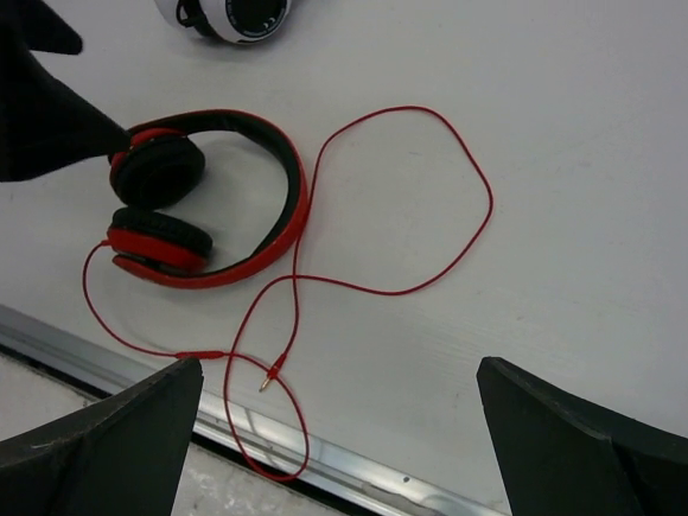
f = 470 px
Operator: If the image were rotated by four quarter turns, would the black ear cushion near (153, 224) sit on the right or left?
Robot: Left.
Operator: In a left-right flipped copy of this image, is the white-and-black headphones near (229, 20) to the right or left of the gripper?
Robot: Right.
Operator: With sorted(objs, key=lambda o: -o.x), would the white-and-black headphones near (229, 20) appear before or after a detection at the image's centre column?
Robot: After.
